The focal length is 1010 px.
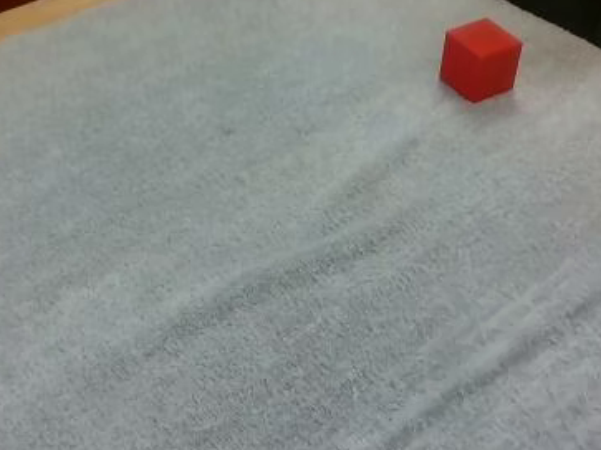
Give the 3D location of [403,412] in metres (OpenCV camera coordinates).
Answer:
(0.051, 0.093, 0.496)

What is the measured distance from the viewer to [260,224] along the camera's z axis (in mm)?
602

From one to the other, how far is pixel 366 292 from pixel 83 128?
0.232m

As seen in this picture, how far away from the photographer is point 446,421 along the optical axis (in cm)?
49.3

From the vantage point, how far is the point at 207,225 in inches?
23.58

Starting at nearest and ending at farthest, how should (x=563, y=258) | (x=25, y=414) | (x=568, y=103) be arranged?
(x=25, y=414), (x=563, y=258), (x=568, y=103)

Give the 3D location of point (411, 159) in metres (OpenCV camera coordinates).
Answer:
(0.072, -0.043, 0.655)

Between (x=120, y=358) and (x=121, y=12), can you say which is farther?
(x=121, y=12)

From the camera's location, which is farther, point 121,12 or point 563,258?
point 121,12

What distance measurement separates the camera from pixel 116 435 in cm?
47.9

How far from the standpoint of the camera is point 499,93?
0.717 m

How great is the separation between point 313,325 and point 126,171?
17.4cm

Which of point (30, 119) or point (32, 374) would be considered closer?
point (32, 374)

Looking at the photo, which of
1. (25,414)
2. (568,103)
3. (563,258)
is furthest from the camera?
(568,103)

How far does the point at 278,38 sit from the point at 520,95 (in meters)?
0.185

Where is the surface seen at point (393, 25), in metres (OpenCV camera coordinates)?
(0.072, -0.154, 0.785)

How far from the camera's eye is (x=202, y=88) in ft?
2.331

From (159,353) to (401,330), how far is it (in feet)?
0.421

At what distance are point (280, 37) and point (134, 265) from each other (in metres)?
0.266

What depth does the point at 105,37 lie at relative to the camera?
756 mm

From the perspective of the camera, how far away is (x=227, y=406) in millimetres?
496

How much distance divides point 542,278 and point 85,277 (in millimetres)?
257

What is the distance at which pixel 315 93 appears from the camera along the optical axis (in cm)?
71.0
